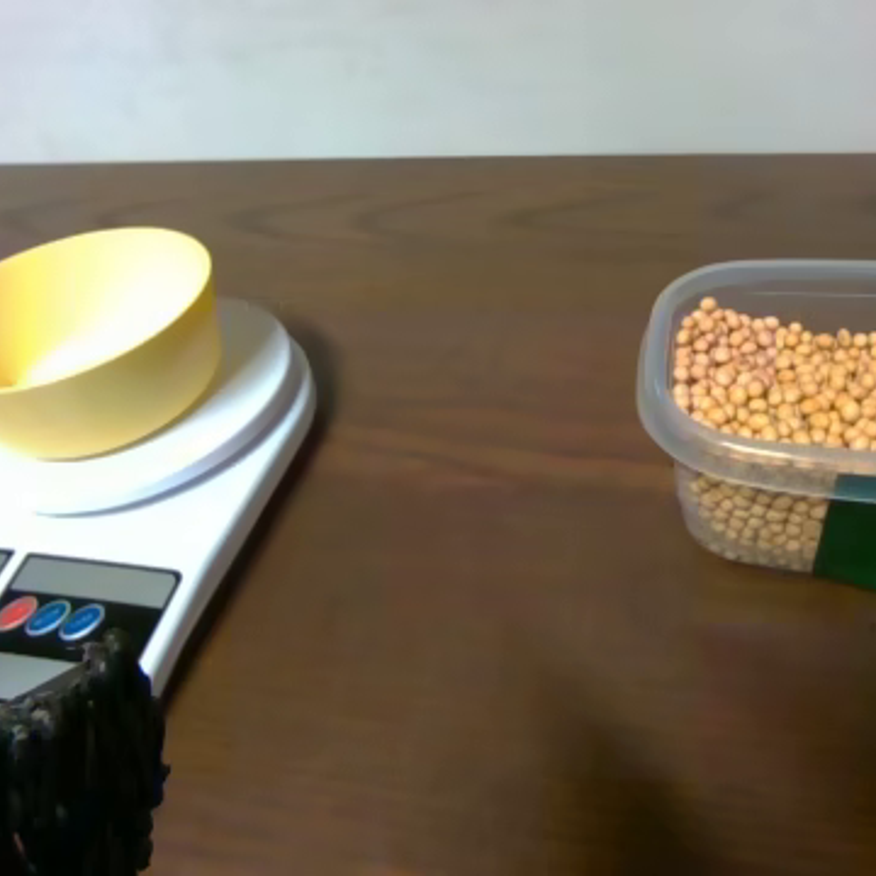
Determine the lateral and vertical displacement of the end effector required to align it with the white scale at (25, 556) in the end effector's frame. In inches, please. 7.6 in left / 3.7 in down.
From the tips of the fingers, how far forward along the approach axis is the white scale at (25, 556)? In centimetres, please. 17.7 cm.
